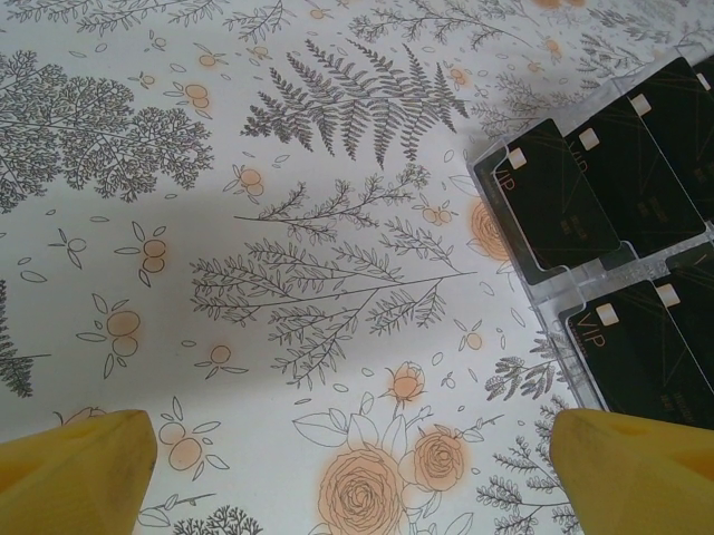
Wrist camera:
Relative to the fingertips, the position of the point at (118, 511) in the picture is lower.
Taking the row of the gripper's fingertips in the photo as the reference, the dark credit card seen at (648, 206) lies above it.
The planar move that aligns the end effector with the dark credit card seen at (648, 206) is 152 mm right and 1 mm up.
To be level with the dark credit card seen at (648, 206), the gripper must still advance 154 mm.
